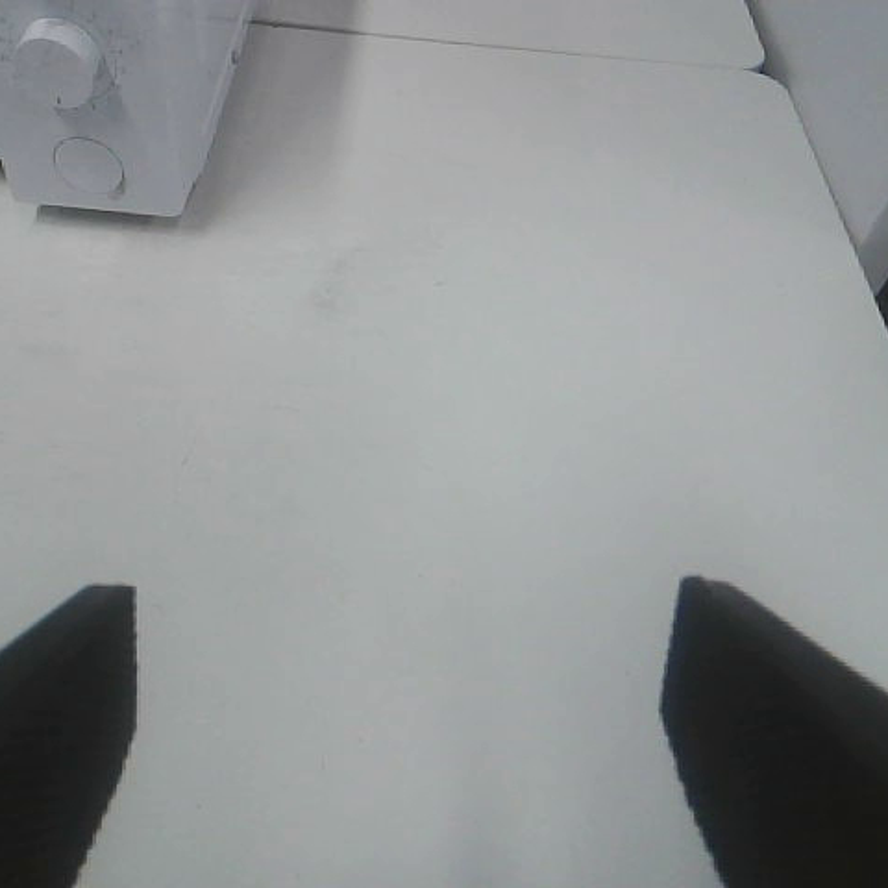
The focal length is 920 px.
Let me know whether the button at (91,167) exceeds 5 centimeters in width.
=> no
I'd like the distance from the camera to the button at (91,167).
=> Estimated at 19.3 inches.
